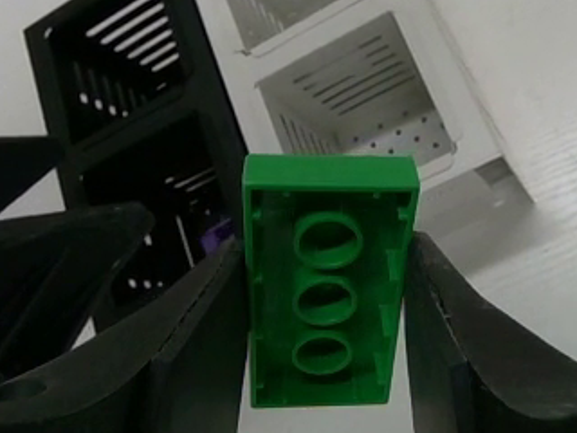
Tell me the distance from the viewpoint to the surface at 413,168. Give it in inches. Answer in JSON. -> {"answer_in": 5.1}
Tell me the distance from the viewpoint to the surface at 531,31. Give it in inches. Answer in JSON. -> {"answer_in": 16.5}
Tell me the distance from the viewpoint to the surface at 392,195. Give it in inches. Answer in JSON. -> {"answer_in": 5.2}
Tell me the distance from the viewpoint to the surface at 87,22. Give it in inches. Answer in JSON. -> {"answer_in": 16.3}
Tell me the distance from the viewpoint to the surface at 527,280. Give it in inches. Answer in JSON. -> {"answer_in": 15.9}
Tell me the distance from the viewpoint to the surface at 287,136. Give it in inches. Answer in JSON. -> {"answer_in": 13.8}
